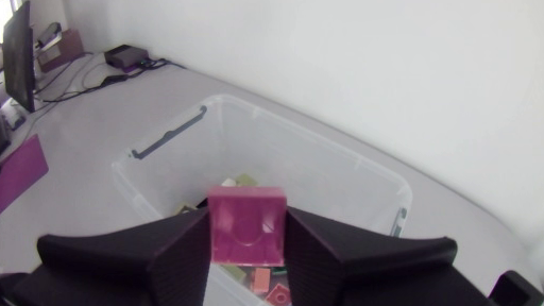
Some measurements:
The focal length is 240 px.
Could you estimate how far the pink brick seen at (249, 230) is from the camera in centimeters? 9.9 cm.
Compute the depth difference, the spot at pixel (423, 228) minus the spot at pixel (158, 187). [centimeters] It's 8.4 cm farther away.
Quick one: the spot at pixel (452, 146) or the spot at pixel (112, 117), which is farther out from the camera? I'd go with the spot at pixel (112, 117).
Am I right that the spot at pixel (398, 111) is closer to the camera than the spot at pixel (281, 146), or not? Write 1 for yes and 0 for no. 0
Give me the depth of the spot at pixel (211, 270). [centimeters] Depth: 16.0 cm.
